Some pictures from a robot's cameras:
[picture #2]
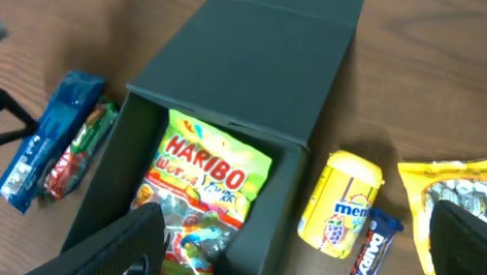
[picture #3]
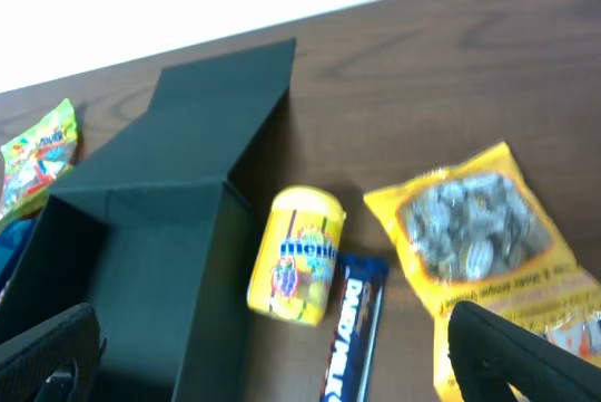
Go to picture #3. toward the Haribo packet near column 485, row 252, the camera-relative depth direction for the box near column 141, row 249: closer
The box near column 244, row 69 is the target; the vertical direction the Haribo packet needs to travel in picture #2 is up.
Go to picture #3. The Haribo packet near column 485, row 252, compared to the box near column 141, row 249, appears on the right side in the image.
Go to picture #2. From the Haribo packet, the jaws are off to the right as seen in the photo.
